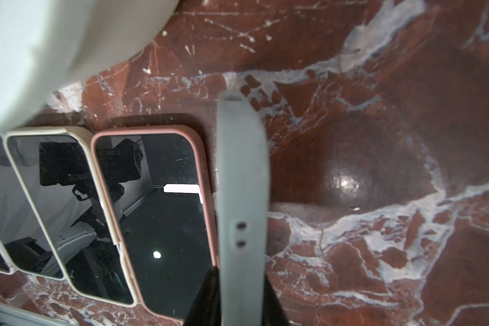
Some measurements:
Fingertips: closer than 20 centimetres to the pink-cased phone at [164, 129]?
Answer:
yep
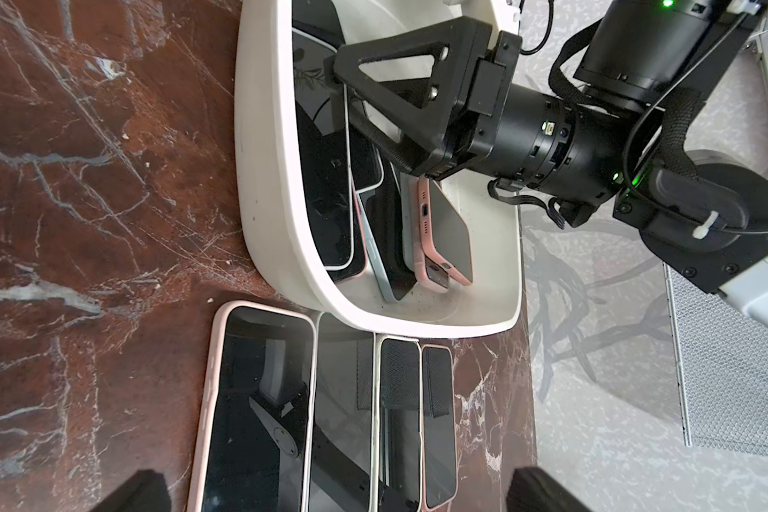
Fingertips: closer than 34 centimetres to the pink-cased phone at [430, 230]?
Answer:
yep
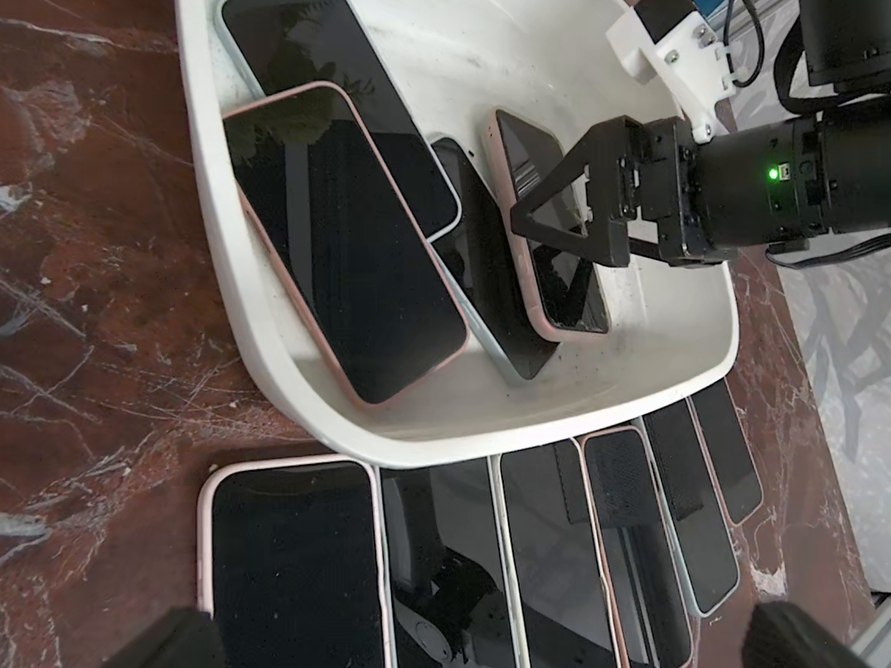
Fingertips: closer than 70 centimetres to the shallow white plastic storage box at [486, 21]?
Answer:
yep
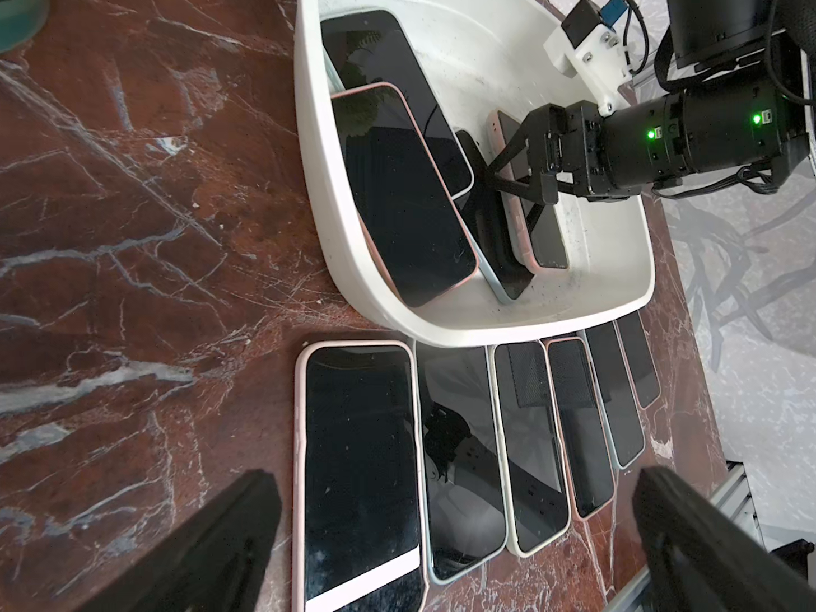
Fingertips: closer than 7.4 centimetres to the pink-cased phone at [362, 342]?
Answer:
nope
